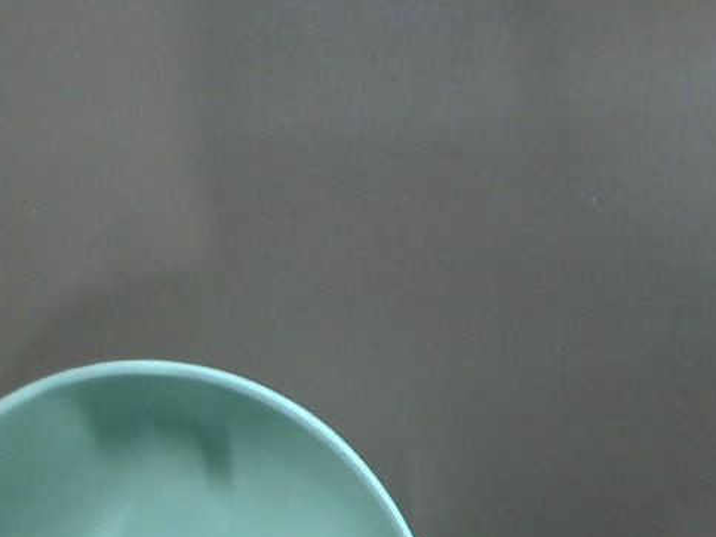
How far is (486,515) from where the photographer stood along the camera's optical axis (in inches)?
8.20

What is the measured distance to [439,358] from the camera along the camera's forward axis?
211 mm

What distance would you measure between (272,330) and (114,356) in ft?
0.168

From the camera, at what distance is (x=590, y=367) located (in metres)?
0.208

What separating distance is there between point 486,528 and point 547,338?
0.059 metres

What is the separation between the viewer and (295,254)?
0.214 m

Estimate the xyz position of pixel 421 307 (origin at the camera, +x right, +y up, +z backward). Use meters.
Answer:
(0.020, -0.012, -0.211)

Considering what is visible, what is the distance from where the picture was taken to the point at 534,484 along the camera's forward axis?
0.208 meters

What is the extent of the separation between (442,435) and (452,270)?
0.164ft

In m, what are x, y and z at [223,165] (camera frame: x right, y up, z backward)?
(-0.043, 0.033, -0.217)

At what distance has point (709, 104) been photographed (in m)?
0.207

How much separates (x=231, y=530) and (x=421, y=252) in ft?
0.336

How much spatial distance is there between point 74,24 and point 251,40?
0.195 feet

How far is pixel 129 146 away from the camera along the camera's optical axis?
21.9 cm

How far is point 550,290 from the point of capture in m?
0.209

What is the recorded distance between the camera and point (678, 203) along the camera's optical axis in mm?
207

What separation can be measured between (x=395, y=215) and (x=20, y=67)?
133mm

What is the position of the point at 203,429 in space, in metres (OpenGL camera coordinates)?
(-0.046, -0.047, -0.203)
